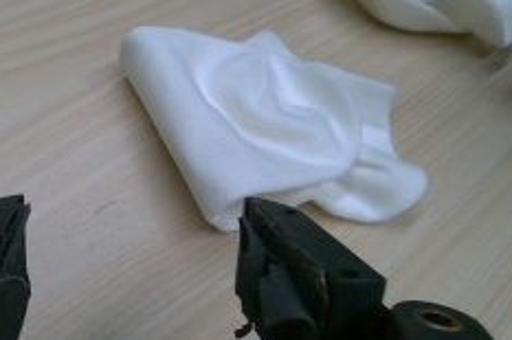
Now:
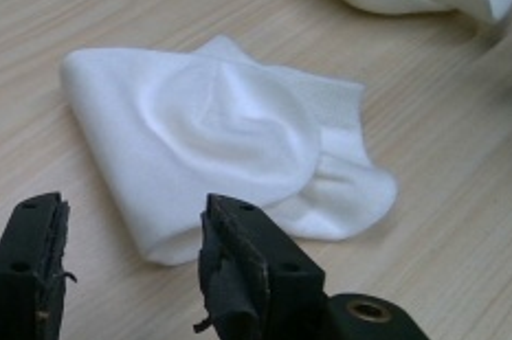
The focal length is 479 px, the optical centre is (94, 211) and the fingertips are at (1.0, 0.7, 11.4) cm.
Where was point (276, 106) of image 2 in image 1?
[321, 97]
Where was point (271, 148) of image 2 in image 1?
[319, 132]
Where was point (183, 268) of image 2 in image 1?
[236, 235]
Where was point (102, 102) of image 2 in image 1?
[168, 74]
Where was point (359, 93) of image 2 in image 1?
[391, 94]
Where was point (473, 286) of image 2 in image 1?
[488, 271]
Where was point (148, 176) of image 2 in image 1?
[214, 144]
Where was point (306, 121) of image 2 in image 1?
[348, 113]
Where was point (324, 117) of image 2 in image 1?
[361, 111]
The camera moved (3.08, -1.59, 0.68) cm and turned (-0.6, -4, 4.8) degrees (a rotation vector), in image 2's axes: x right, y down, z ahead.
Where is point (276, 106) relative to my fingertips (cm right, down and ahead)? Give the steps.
In image 1: (321, 97)
Lens distortion: small
Without the rotation = (321, 97) rotated by (0.6, 4, -4.8) degrees = (353, 67)
Parallax in x = 353 − 276 = 77 px
Pixels from centre = 353 − 94 = 259 px
Depth = (focal length × move right − pixels from centre × move ahead) ÷ parallax = (479 × 3.08 − 259 × 0.68) ÷ 77 = (1475.32 − 176.12) ÷ 77 = 1299.2 ÷ 77 = 16.9 cm
Right of the camera = (x − centre x) × depth ÷ focal length = (276 − 94) × 16.9 ÷ 479 = 6.4 cm
Down from the camera = (y − centre y) × depth ÷ focal length = (106 − 211) × 16.9 ÷ 479 = -3.7 cm
Offset = (right, down, depth) − fingertips = (6.4, -3.7, 16.9) − (1.0, 0.7, 11.4) = (5.4, -4.4, 5.5) cm
If I closed now, would that point be between the fingertips? no
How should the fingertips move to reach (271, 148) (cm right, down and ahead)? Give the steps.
In image 1: (319, 132)
Lens distortion: small
Without the rotation = (319, 132) rotated by (0.6, 4, -4.8) degrees = (354, 103)
Parallax in x = 354 − 271 = 83 px
Pixels from centre = 354 − 94 = 260 px
Depth = (focal length × move right − pixels from centre × move ahead) ÷ parallax = (479 × 3.08 − 260 × 0.68) ÷ 83 = (1475.32 − 176.8) ÷ 83 = 1298.52 ÷ 83 = 15.6 cm
Right of the camera = (x − centre x) × depth ÷ focal length = (271 − 94) × 15.6 ÷ 479 = 5.8 cm
Down from the camera = (y − centre y) × depth ÷ focal length = (148 − 211) × 15.6 ÷ 479 = -2.1 cm
Offset = (right, down, depth) − fingertips = (5.8, -2.1, 15.6) − (1.0, 0.7, 11.4) = (4.8, -2.8, 4.2) cm
If I closed now, would that point be between the fingertips? no
